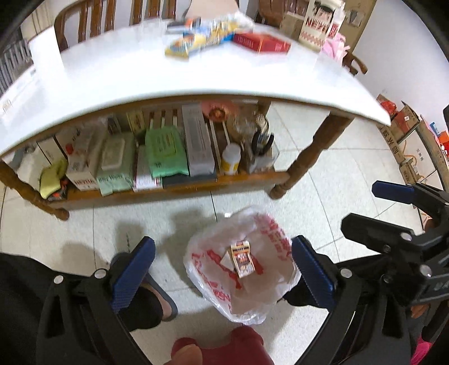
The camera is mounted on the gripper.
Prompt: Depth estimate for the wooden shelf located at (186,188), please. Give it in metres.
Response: 0.463 metres from the camera.

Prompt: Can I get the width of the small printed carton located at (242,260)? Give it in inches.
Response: I'd say 2.4 inches.

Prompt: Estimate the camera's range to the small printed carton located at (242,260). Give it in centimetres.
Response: Approximately 51.8 centimetres.

